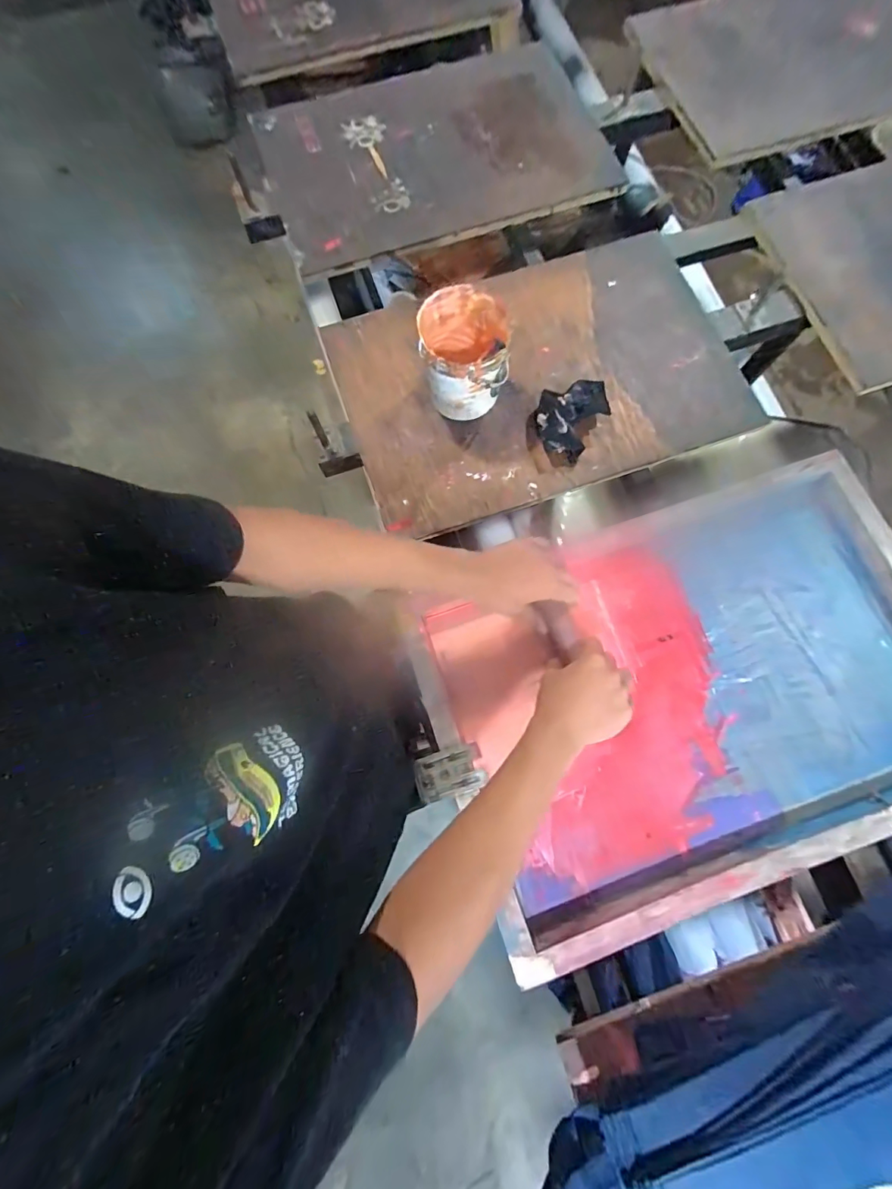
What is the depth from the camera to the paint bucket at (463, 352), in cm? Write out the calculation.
Edges: (463, 283), (463, 422)
Actual size across the view ≈ 19.7 cm
Size in the image = 422 − 283 = 139 px
Focal length ≈ 450 px
Depth = focal length × actual size ÷ size in the image = 450 × 19.7 ÷ 139 = 63.8 cm
